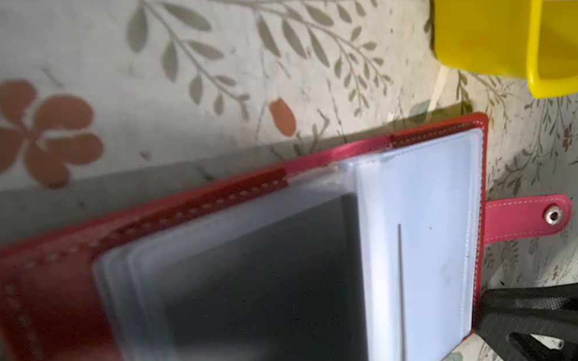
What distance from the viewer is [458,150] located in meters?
0.138

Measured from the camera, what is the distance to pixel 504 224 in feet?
0.561

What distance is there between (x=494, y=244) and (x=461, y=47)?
112mm

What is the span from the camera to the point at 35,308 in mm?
74

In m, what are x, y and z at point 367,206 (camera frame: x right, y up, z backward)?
(0.023, -0.007, -0.113)

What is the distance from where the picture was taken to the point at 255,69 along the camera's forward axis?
10.1cm

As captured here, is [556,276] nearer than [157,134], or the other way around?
[157,134]

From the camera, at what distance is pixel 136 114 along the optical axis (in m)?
0.088

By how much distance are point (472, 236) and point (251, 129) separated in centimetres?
10.6

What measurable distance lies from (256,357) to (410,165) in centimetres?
7.1

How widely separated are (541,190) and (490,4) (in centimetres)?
15.9

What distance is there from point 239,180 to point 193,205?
0.012 meters

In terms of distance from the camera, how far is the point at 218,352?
89mm

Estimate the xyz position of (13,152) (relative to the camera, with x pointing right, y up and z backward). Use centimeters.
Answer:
(-4.3, 0.3, -7.8)

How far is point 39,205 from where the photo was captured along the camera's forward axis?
0.266 ft

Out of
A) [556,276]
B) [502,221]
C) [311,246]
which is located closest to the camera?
[311,246]

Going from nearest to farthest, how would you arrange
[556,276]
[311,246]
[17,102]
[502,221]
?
[17,102], [311,246], [502,221], [556,276]

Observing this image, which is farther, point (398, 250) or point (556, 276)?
point (556, 276)

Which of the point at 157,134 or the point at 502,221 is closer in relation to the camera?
the point at 157,134

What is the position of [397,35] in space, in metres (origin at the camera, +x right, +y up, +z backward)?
(0.035, 0.043, -0.126)

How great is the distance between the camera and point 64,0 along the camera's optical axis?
0.080 meters

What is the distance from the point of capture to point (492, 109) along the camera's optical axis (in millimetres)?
168

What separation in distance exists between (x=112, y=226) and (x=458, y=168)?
112 millimetres
